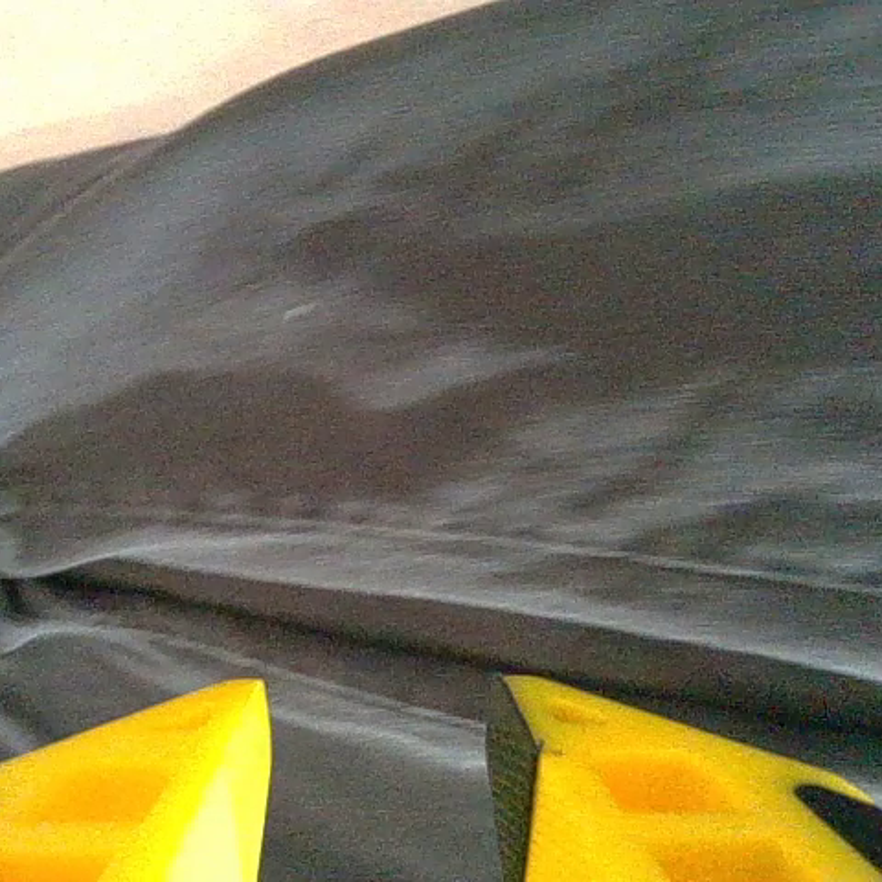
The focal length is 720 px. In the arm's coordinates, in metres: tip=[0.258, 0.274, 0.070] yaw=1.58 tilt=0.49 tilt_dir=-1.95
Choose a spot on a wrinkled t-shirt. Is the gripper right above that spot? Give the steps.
Wrinkled t-shirt: pixel (522, 368)
Where the gripper would land: (506, 547)
Offset right in the picture ~ 0.001 m
Offset up in the picture ~ 0.036 m
Picture right, in the arm's axes = (cos(yaw), sin(yaw)) = (cos(1.58), sin(1.58)) = (-0.009, 1.000)
Picture up, in the arm's axes = (-sin(yaw), cos(yaw)) = (-1.000, -0.009)
Move = offset right * picture right + offset up * picture up = 0.001 * (-0.009, 1.000) + 0.036 * (-1.000, -0.009) = (-0.036, 0.001) m
Target = tip + move = (0.258, 0.274) + (-0.036, 0.001) = (0.222, 0.275) m
Distance to move = sqrt((-0.036)**2 + 0.001**2) = 0.036 m
Lined up (within 0.02 m)? 0.036 >= 0.02, so no
